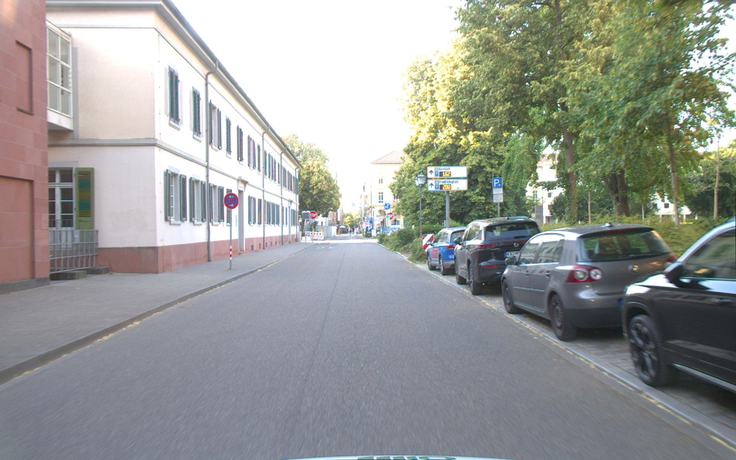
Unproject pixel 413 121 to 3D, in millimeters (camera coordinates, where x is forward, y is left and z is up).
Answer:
(62008, -3970, 10027)

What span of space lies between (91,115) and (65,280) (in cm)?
570

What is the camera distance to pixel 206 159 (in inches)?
1040

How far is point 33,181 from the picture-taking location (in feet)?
48.9

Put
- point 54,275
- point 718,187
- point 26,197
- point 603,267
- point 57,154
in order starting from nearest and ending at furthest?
1. point 603,267
2. point 26,197
3. point 54,275
4. point 57,154
5. point 718,187

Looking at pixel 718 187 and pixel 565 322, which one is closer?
pixel 565 322

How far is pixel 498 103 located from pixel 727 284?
51.1 ft

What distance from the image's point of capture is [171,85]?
71.9ft

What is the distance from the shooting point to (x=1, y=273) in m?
13.5

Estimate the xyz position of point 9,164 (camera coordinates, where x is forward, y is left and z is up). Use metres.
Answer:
(13.70, 8.07, 1.31)

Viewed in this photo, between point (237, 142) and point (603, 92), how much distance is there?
22861mm

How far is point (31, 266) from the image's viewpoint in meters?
14.8

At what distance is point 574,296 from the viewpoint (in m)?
8.15

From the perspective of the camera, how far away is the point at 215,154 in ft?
92.8

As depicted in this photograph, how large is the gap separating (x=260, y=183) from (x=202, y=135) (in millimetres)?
15813

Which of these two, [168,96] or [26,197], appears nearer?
[26,197]

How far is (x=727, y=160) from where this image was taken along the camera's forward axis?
44.0 m

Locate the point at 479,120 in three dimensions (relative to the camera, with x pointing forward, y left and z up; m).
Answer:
(22.73, -3.86, 3.71)

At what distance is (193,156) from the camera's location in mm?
24147

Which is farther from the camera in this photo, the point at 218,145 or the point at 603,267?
the point at 218,145

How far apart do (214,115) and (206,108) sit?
85.3 inches

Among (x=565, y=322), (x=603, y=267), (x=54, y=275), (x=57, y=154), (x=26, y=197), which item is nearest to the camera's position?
(x=603, y=267)

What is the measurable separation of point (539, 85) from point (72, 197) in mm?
15772
